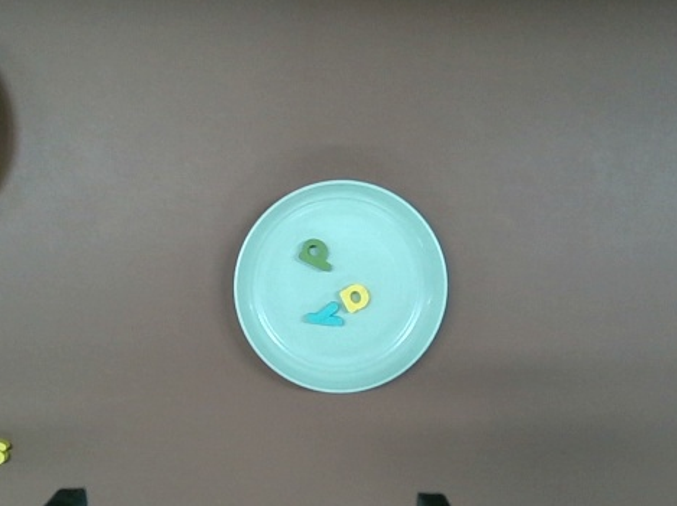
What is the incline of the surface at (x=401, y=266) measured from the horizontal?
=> Around 6°.
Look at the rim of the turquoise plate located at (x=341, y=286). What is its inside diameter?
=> Around 18.8 cm.
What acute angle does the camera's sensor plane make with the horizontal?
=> Around 4°.
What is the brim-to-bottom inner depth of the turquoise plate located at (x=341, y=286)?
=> Around 2.0 cm.
